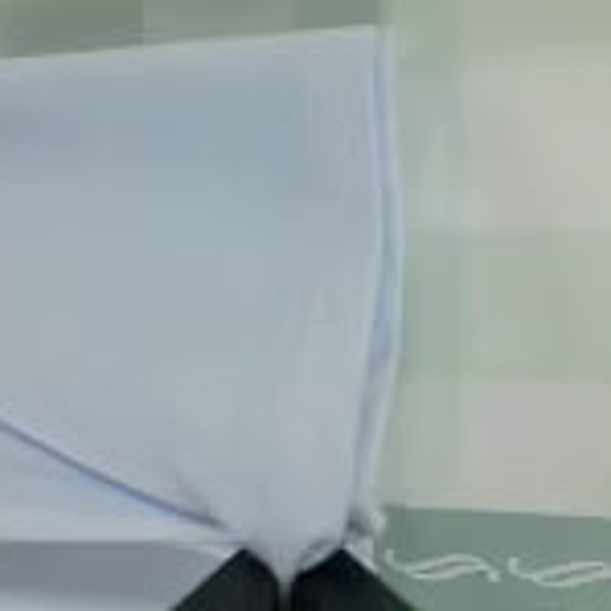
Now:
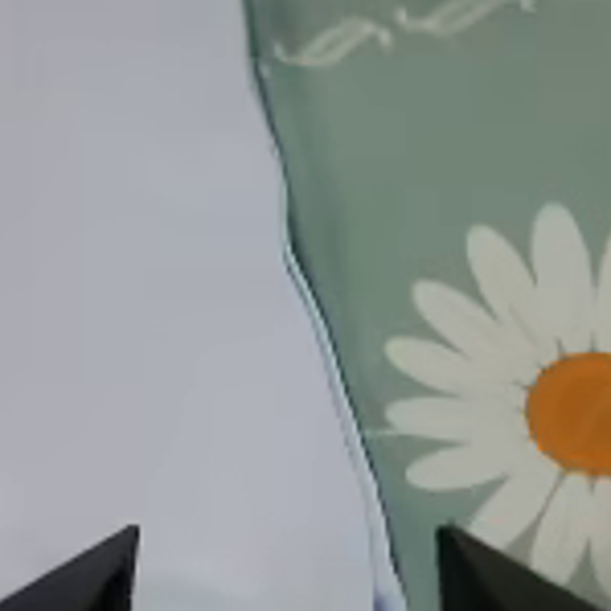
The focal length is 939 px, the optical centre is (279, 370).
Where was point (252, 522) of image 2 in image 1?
out of view
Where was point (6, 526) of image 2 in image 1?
out of view
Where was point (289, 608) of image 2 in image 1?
out of view
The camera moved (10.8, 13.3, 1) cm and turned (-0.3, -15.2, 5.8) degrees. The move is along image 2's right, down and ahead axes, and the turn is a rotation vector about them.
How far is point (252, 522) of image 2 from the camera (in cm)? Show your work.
Match in image 1: out of view, so can't triangulate
Depth ≈ 33.8 cm
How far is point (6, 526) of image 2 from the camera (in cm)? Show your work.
Match in image 1: out of view, so can't triangulate
Depth ≈ 39.8 cm
